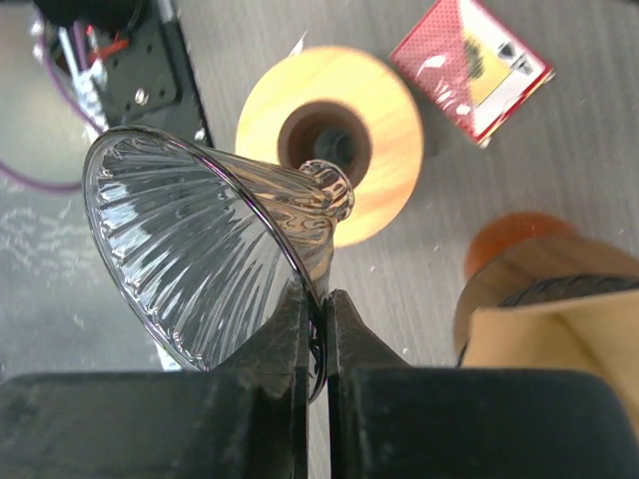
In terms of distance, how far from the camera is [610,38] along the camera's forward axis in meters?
0.284

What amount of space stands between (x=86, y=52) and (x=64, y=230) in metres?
0.184

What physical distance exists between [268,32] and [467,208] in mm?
218

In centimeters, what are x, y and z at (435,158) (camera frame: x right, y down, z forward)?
(9.1, -6.3, 33.6)

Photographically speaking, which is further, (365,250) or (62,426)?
(365,250)

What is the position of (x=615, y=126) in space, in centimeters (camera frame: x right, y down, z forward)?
(20.5, -7.9, 29.2)

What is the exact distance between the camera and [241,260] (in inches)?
7.38

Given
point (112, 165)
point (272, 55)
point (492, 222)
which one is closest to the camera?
point (112, 165)

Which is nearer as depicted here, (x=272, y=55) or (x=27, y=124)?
(x=272, y=55)

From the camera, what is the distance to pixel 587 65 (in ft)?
0.955

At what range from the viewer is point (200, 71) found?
0.387 metres

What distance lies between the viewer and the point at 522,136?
12.31 inches

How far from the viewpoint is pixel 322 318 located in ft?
0.380

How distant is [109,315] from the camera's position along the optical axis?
472 mm

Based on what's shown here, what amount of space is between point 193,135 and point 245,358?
1.149ft

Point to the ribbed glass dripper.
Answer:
(201,250)

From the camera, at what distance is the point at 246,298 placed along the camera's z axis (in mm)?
187

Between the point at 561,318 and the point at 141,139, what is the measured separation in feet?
0.459
